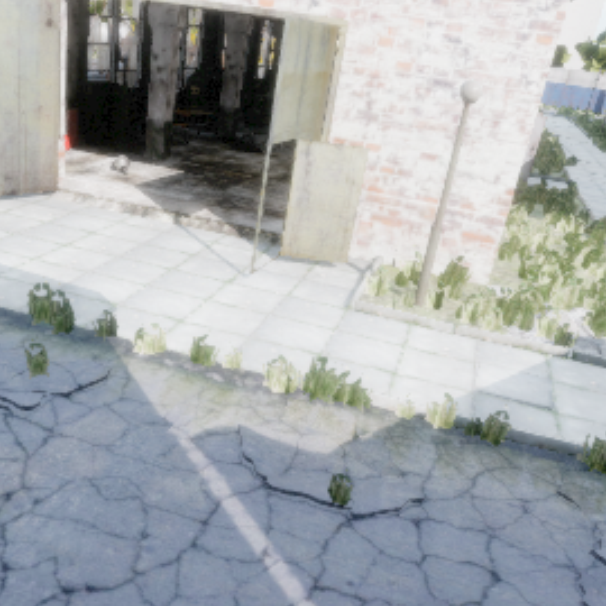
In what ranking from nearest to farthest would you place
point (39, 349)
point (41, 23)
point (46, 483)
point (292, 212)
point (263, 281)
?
point (46, 483) < point (39, 349) < point (263, 281) < point (292, 212) < point (41, 23)

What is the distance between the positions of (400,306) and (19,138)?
825 cm

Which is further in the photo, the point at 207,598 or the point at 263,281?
the point at 263,281

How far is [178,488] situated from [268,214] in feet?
34.7

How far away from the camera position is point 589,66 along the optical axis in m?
84.0

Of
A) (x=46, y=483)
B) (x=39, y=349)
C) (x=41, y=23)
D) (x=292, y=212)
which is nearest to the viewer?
(x=46, y=483)

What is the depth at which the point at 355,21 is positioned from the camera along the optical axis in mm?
13128

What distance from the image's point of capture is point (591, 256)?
16.0 m

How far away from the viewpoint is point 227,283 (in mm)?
11714

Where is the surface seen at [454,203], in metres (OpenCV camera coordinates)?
(2.67, -1.73, 13.62)

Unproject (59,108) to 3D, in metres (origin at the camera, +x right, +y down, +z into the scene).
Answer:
(-5.09, -3.93, 14.89)

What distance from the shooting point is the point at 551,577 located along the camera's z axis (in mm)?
6007

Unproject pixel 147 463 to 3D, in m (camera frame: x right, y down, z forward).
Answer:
(-1.49, 1.53, 6.54)

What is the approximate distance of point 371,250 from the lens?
46.6ft

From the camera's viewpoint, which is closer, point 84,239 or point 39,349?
point 39,349

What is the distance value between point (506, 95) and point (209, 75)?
58.5 ft

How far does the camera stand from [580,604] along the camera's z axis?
18.9 ft

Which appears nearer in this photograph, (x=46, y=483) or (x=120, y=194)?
(x=46, y=483)

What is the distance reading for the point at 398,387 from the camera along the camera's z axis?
29.7 ft

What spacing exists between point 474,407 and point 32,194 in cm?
1072

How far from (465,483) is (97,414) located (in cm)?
380

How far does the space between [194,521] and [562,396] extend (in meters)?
5.72

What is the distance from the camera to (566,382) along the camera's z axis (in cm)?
1008
